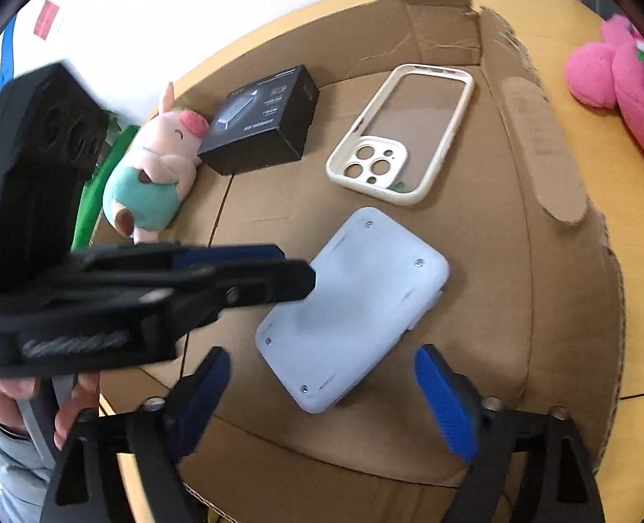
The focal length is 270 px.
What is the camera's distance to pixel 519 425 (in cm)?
5.4

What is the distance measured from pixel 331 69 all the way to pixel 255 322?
25.8 centimetres

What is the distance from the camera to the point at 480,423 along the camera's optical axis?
0.058 meters

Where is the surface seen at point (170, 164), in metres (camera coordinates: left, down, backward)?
(0.166, -0.109, -0.247)

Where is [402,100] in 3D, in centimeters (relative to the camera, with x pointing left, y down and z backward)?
(-7.0, -14.1, -19.5)

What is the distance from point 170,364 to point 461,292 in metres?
0.262

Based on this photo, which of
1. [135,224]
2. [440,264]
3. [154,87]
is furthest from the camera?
[154,87]

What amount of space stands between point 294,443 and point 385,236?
144 mm

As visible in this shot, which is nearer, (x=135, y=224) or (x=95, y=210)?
(x=135, y=224)

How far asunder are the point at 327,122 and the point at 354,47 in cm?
9.0

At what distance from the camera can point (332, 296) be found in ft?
0.468

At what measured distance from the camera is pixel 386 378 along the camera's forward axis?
14.0 cm

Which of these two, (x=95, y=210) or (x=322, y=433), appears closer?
(x=322, y=433)

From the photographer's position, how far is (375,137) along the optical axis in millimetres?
191

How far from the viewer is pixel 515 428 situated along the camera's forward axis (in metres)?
0.052

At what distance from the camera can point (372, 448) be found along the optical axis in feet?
0.418

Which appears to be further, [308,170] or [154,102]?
[154,102]

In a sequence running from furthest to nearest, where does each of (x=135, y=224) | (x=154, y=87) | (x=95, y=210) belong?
(x=95, y=210) → (x=154, y=87) → (x=135, y=224)

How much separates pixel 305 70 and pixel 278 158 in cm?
10.6

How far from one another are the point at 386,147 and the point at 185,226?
0.227m

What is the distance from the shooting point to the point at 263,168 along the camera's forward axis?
0.244 m

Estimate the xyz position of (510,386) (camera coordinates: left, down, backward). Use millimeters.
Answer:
(-103, 66, -107)

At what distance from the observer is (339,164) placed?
19.6cm
